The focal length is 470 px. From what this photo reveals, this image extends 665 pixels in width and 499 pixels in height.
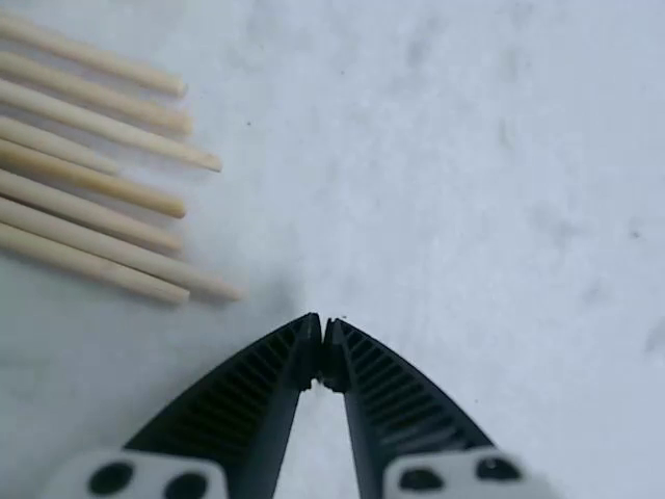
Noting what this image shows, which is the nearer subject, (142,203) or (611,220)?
(142,203)

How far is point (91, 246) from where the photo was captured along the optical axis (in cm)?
12.7

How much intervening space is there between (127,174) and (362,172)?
70 mm

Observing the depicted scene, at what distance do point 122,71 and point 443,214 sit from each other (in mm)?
107

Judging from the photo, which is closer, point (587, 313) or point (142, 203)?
point (142, 203)

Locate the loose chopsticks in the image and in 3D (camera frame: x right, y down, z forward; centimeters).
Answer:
(95, 208), at (-6.2, -0.9, 12.6)

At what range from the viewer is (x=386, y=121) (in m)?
0.155

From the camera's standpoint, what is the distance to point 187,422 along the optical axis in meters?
0.089

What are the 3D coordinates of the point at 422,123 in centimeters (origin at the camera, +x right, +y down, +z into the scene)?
(3.2, -4.0, 15.9)

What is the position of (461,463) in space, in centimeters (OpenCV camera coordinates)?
(2.1, 3.5, 7.4)

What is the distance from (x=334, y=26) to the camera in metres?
0.150

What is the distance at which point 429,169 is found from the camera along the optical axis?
0.523 feet

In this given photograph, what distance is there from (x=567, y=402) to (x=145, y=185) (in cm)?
16.2

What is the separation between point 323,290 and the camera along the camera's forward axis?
147 millimetres

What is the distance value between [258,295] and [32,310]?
0.192 feet

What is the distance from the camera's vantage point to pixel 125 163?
0.130 meters

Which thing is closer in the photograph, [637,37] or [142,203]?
[142,203]

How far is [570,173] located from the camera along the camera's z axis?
0.176 metres
